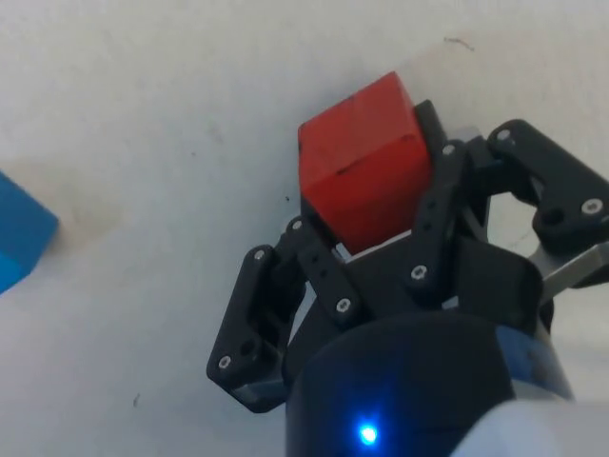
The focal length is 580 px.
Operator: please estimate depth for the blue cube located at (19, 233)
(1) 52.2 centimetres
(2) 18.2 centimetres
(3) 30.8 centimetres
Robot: (3)
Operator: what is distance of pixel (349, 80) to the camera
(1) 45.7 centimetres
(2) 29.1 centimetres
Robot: (2)
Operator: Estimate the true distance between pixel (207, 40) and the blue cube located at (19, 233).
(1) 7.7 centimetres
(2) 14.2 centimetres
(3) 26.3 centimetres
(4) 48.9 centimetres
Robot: (2)
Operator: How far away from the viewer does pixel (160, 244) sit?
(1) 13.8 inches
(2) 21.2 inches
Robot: (1)
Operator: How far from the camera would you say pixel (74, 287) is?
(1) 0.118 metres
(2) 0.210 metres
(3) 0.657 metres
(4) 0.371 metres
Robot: (4)
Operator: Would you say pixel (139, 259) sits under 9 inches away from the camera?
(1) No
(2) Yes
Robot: (1)
